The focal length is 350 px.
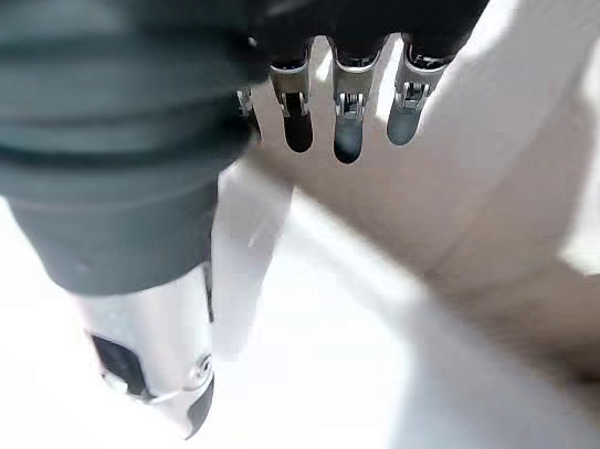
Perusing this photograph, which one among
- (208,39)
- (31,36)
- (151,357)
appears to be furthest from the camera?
(151,357)

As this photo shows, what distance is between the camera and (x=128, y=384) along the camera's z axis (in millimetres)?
125

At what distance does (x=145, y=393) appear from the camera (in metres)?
0.129

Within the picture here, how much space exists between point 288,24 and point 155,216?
0.054m

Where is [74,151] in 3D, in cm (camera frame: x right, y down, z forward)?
(-3.9, -1.3, 6.2)

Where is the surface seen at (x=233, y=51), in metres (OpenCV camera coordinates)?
(-0.014, -0.037, 0.075)

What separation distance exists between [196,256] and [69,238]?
0.027 metres

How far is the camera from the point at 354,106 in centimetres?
18.1

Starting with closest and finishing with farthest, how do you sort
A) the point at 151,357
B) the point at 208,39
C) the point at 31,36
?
the point at 31,36, the point at 208,39, the point at 151,357

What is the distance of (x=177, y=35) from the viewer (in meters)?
0.069

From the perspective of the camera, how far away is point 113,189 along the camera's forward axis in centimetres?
6.5

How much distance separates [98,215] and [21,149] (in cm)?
1.6

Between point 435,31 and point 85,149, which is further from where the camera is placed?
point 435,31

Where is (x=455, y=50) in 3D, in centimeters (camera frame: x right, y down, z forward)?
(4.7, -5.2, 10.6)

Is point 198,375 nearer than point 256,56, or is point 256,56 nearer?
point 256,56

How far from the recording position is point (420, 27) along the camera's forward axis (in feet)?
0.287

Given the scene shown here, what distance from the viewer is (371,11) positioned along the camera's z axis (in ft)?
0.262

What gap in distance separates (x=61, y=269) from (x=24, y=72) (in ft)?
0.138

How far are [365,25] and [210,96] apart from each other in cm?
4.2

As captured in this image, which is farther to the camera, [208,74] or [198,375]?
[198,375]

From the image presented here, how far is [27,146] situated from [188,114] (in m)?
0.028

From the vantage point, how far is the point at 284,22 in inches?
3.24

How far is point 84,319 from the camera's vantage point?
9.1 cm
